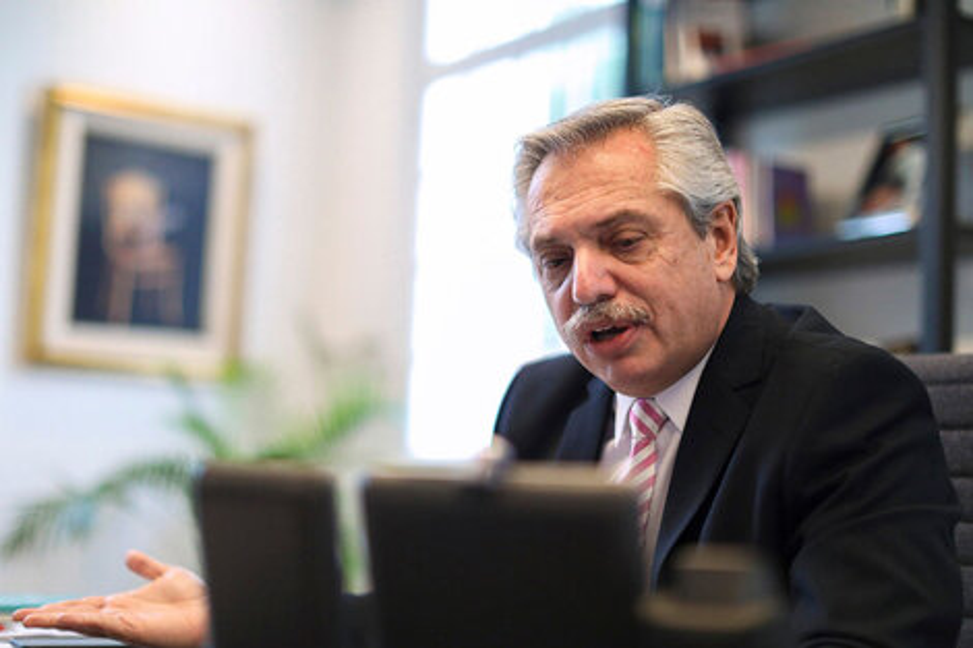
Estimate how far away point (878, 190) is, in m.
3.168
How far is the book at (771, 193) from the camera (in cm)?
340.2
